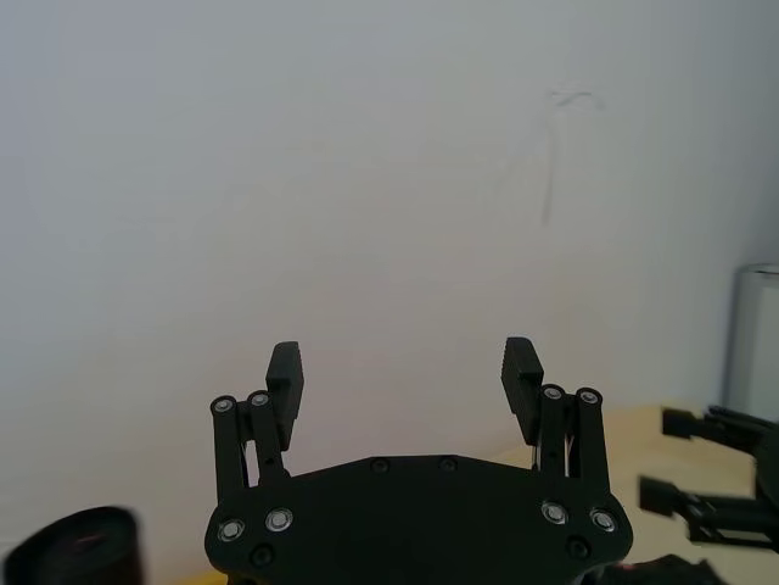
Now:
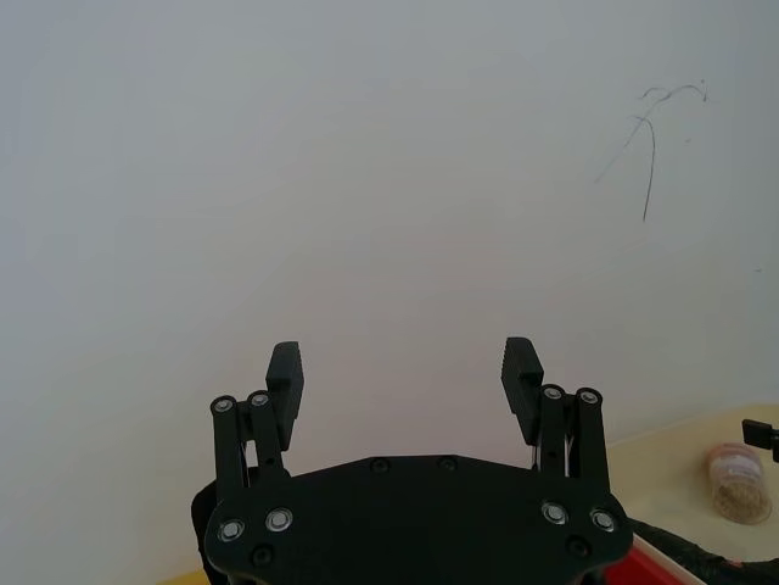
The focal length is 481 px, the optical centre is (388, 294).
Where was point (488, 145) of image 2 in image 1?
[388, 141]
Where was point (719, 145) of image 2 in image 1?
[617, 154]
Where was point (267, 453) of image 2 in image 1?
on the gripper
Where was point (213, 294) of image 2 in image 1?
[63, 300]
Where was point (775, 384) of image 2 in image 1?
[668, 384]
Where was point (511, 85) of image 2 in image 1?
[412, 80]
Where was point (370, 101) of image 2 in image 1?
[255, 86]
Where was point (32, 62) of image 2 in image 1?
out of view
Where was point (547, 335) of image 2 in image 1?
[451, 342]
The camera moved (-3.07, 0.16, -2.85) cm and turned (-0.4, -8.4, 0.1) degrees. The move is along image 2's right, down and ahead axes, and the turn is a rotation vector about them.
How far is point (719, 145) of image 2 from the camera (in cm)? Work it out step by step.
Match in image 1: (617, 154)
Lens distortion: small
Without the rotation = (617, 154) rotated by (0.4, 8.4, -0.1) degrees = (711, 137)
Parallax in x = 711 - 719 = -8 px, too small to triangulate
Depth ≈ 51.0 cm
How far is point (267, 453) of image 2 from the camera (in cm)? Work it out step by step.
Match in image 1: it moves with the camera, so can't triangulate
Depth ≈ 13.6 cm
